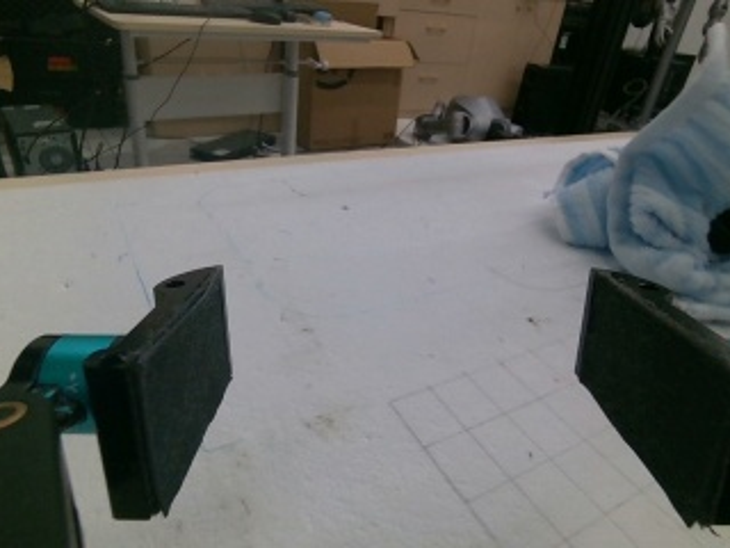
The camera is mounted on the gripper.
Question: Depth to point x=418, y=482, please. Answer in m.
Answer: 0.17

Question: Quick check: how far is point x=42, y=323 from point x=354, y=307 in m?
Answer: 0.14

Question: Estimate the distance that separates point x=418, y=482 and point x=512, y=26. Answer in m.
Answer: 3.28

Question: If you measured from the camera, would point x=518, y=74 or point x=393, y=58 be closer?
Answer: point x=393, y=58

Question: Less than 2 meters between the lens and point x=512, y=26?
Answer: No

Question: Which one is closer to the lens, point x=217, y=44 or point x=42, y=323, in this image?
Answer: point x=42, y=323

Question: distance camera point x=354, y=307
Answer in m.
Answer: 0.25

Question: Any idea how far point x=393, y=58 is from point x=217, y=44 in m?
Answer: 0.98

